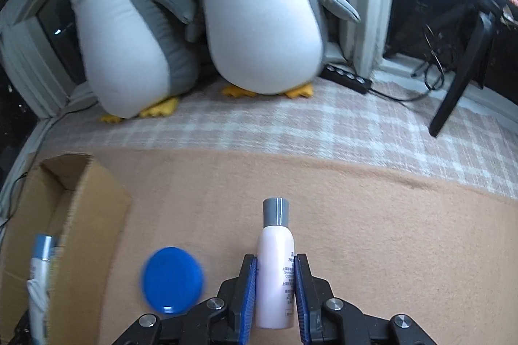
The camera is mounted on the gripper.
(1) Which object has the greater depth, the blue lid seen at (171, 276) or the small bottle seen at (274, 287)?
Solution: the blue lid
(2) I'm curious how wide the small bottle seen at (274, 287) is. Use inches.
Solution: about 0.7 in
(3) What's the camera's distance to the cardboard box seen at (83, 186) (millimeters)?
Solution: about 118 mm
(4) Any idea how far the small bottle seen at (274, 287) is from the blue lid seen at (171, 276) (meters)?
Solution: about 0.079 m
